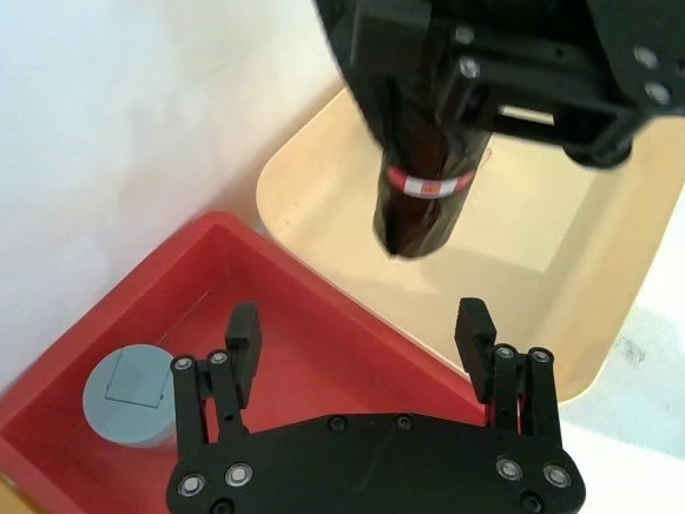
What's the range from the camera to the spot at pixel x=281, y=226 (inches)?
Its depth is about 15.0 inches.

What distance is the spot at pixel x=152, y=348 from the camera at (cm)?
23.7 centimeters or so.

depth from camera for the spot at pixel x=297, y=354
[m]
0.337 meters.

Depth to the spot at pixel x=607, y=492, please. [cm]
Approximately 32.9 centimeters.

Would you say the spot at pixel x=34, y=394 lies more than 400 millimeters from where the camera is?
no

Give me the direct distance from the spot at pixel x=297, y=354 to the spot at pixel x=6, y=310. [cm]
18.2 centimeters or so.

